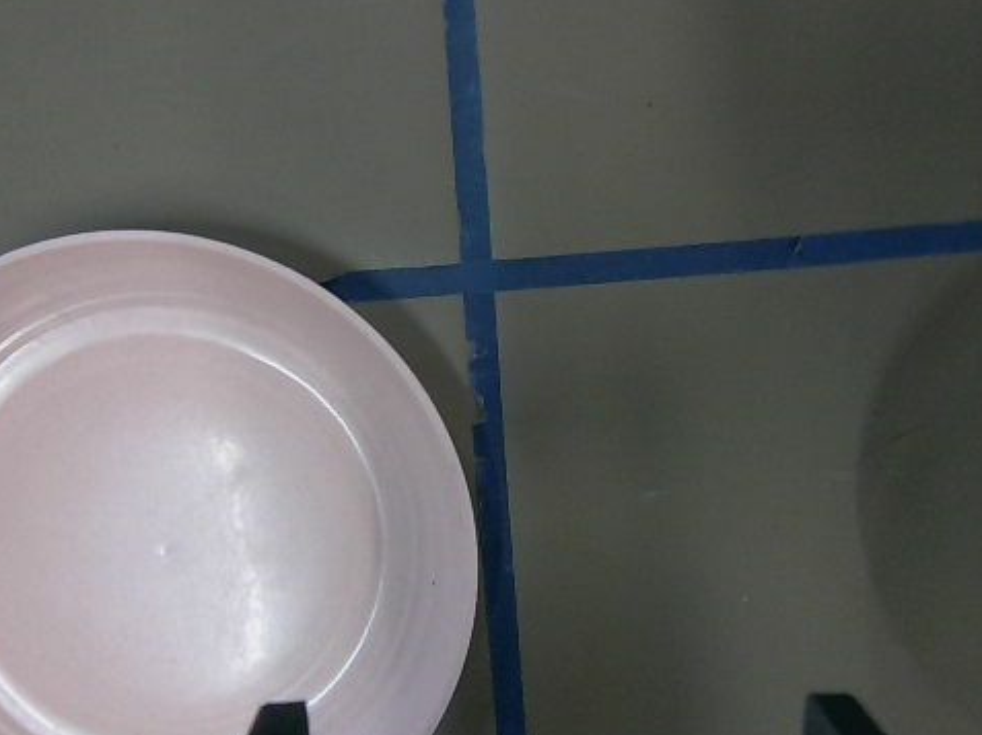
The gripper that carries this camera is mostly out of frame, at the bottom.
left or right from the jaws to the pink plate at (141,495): left
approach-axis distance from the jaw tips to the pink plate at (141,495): 0.149 meters
